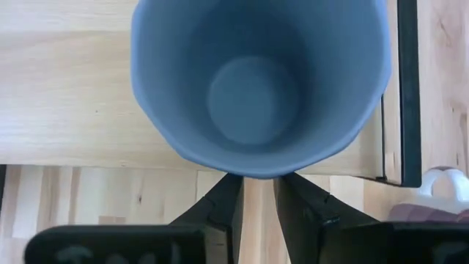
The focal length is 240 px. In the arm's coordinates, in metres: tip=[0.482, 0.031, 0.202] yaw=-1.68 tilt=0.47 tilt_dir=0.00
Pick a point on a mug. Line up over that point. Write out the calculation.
Mug: at (256, 88)
Going straight down, the gripper lands at: (254, 169)
Error right in the picture: about 0.001 m
Error up in the picture: about 0.052 m
Picture right, in the arm's axes = (cos(yaw), sin(yaw)) = (cos(-1.68), sin(-1.68)) = (-0.109, -0.994)
Picture up, in the arm's axes = (-sin(yaw), cos(yaw)) = (0.994, -0.109)
Move = error right * picture right + error up * picture up = 0.001 * (-0.109, -0.994) + 0.052 * (0.994, -0.109) = (0.052, -0.007) m
Target = tip + move = (0.482, 0.031) + (0.052, -0.007) = (0.534, 0.024) m
Distance to move = sqrt(0.052^2 + (-0.007)^2) = 0.052 m
Lined up to begin with (within 0.02 m)? 0.052 >= 0.02, so no
